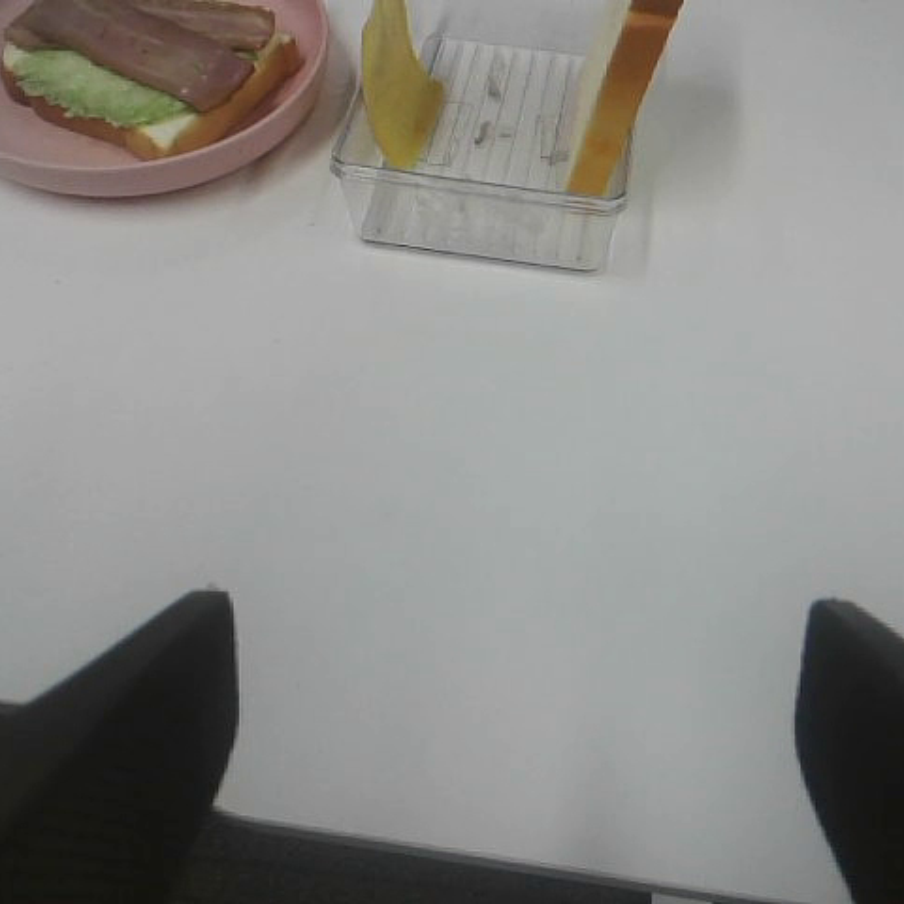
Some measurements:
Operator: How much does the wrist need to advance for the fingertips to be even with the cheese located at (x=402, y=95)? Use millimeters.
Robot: The gripper's remaining advance to be level with the cheese located at (x=402, y=95) is 400 mm.
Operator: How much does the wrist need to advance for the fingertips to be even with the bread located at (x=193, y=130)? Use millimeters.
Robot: The gripper's remaining advance to be level with the bread located at (x=193, y=130) is 378 mm.
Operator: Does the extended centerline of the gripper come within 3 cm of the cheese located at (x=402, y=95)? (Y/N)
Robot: N.
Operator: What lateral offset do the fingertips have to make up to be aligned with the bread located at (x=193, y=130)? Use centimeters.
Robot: The left-right offset of the bread located at (x=193, y=130) with respect to the end effector is 15.3 cm left.
